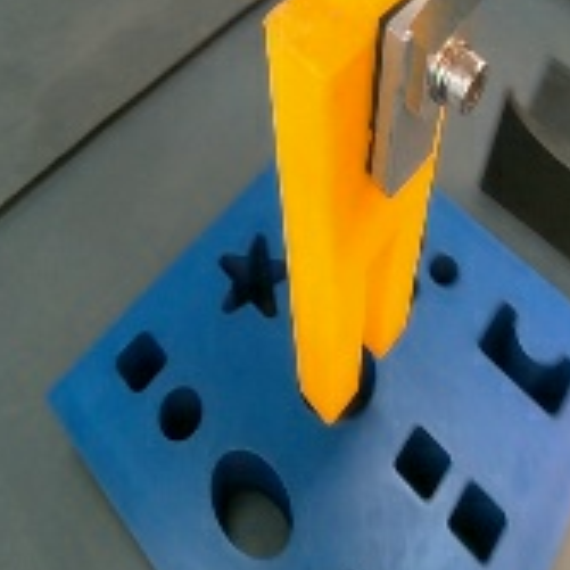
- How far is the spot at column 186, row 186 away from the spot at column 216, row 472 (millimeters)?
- 191 millimeters
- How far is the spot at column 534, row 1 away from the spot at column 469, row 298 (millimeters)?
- 323 millimeters
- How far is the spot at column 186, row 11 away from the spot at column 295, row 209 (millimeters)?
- 358 millimeters
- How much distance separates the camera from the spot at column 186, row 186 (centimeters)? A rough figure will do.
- 41 centimeters
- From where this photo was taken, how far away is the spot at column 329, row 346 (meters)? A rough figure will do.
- 0.20 meters
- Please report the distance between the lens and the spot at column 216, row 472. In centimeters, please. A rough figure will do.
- 28 centimeters
